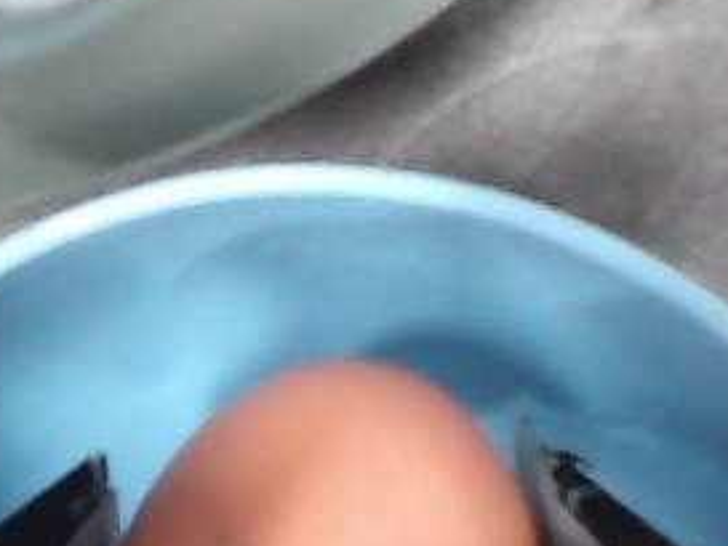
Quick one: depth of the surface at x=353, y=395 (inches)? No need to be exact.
About 4 in

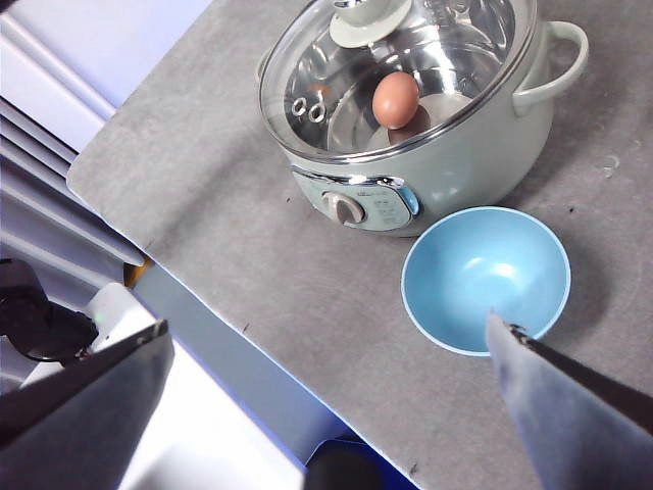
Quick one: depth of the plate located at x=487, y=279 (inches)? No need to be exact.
About 15 in

